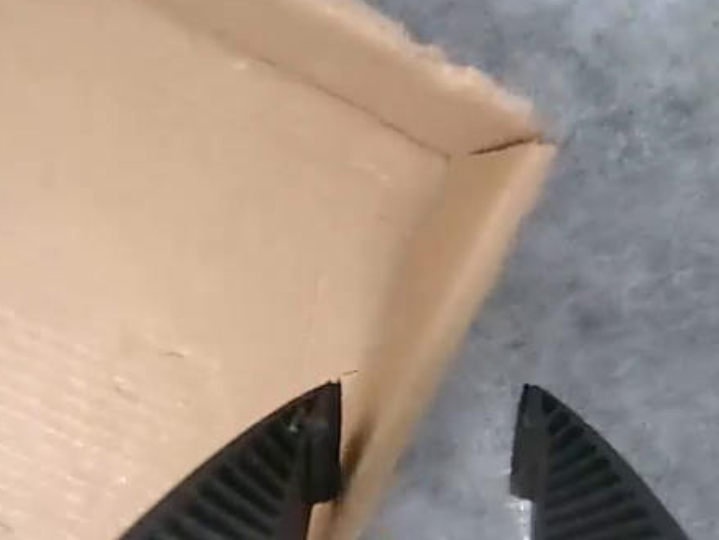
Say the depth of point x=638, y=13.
6.1 in.

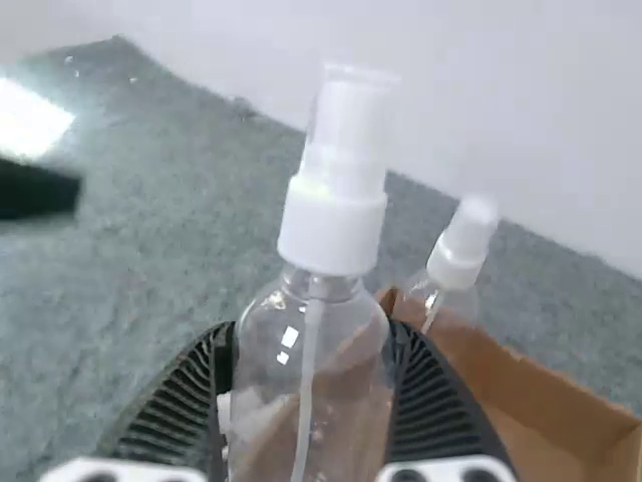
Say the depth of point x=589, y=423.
10.5 in.

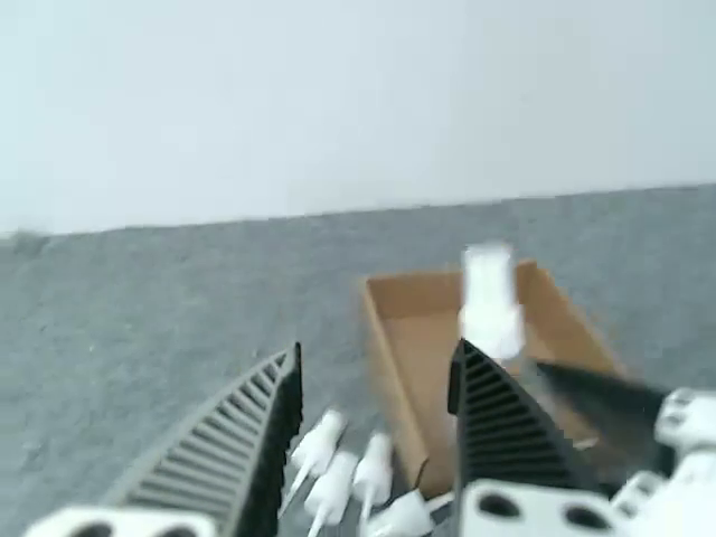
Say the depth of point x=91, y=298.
17.2 in.

